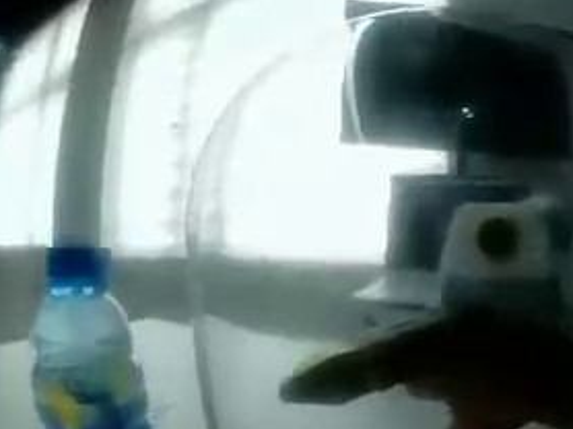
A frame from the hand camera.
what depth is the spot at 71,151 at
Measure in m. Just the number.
2.466
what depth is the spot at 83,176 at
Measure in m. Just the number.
2.346
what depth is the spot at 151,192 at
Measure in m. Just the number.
1.971
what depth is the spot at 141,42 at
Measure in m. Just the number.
2.192
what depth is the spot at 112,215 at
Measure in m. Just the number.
2.146
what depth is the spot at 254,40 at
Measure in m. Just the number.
1.726
